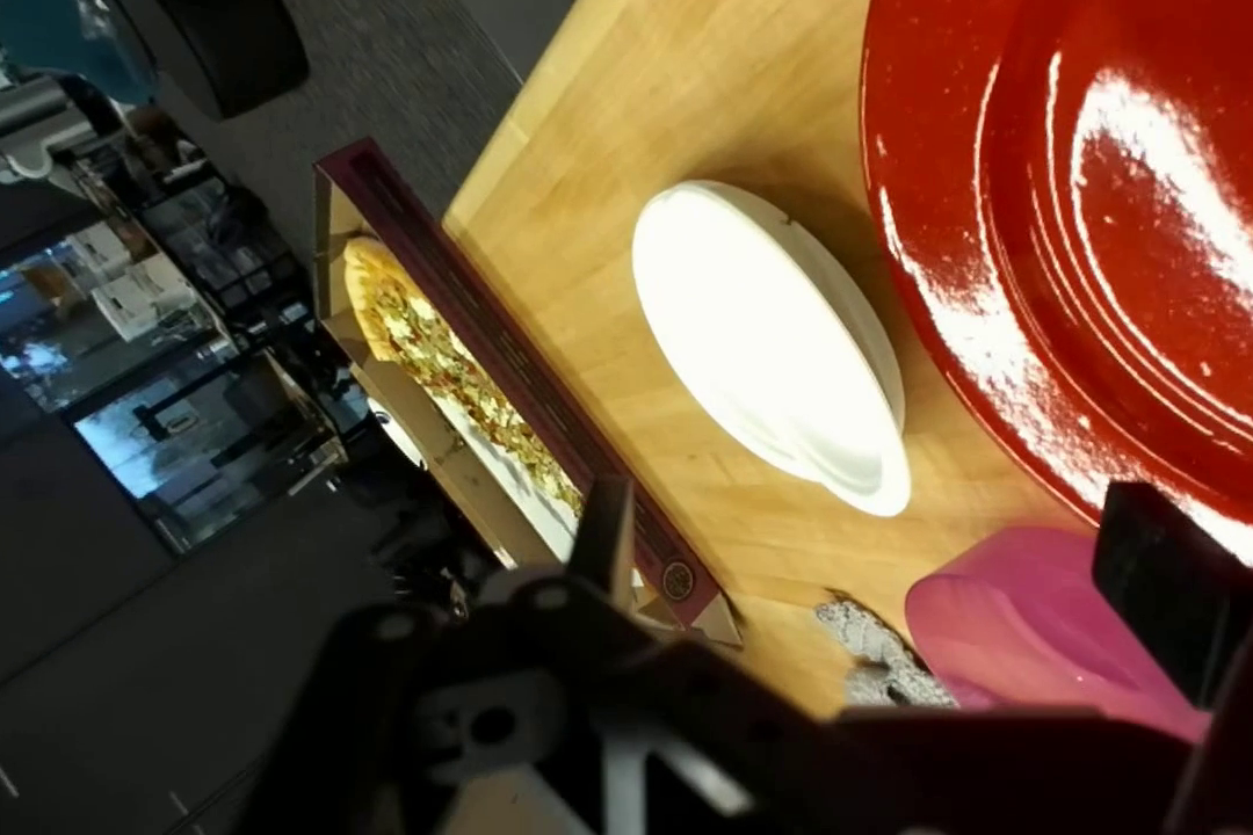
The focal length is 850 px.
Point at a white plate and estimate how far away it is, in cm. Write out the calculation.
Location: (763, 326)
Opposite edges: (653, 200), (909, 495)
Apparent size = sqrt((909 - 653)^2 + (495 - 200)^2) = 391 px
Real size ≈ 16.1 cm
Distance = focal length * real size / apparent size = 850 * 16.1 / 391 = 35.0 cm
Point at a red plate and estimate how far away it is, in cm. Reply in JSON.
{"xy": [1160, 166], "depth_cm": 20.8}
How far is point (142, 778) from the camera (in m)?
4.41
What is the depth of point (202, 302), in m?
4.76
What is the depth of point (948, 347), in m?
0.28
